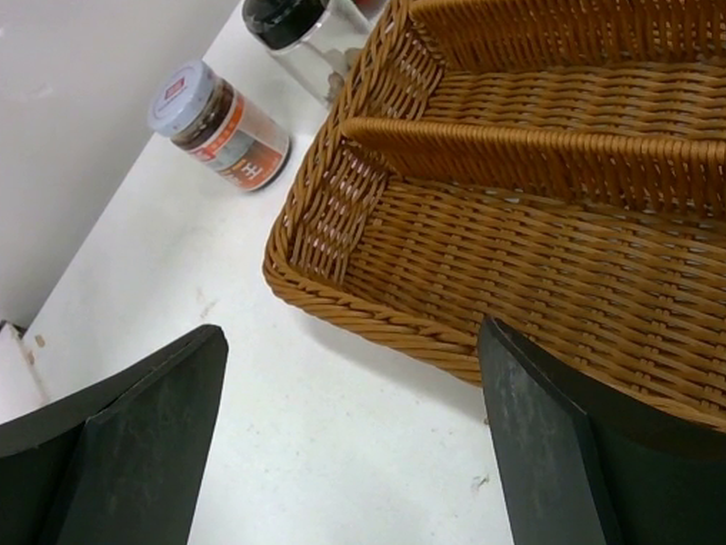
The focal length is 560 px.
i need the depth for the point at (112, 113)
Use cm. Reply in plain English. Looks like 66.6 cm.
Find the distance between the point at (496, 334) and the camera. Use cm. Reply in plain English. 13.0 cm.
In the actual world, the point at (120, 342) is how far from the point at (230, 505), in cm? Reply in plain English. approx 21.7 cm
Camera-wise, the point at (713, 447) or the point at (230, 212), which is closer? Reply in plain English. The point at (713, 447) sits closer.
